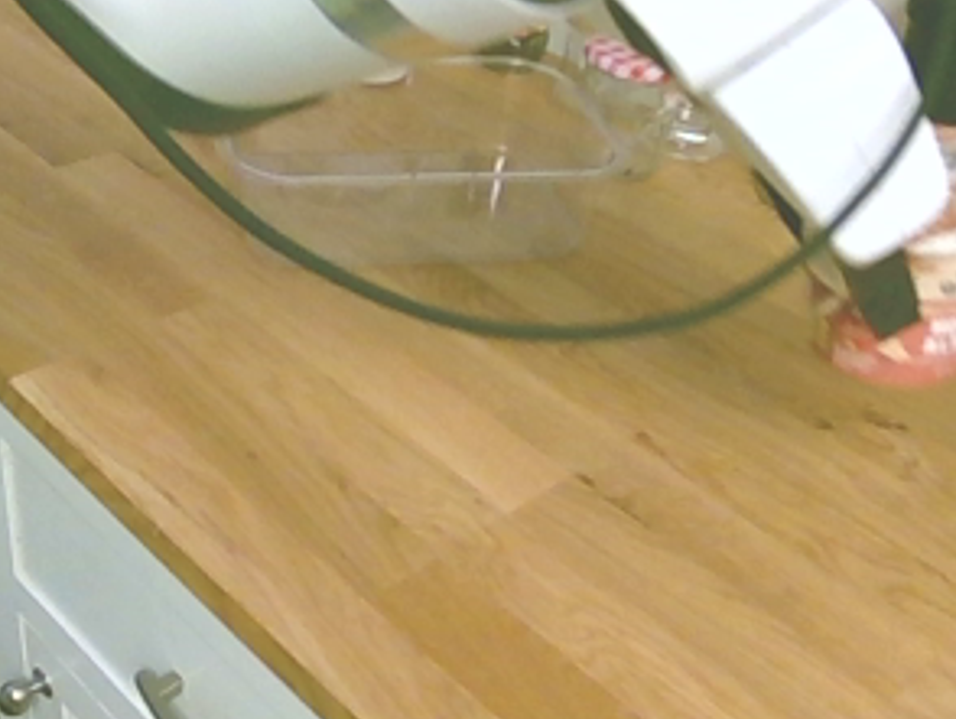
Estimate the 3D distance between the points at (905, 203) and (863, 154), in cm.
2.3
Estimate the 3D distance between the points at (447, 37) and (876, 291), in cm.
23.5
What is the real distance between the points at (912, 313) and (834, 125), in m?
0.16
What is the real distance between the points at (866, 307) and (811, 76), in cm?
14.9
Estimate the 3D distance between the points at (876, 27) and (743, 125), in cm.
4.3
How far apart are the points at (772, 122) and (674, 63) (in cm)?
3.3
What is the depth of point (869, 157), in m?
0.37
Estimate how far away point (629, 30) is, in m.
0.39
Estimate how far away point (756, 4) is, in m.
0.35
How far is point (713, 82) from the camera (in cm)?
36.1
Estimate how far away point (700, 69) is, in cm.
35.6
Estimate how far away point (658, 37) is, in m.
0.36
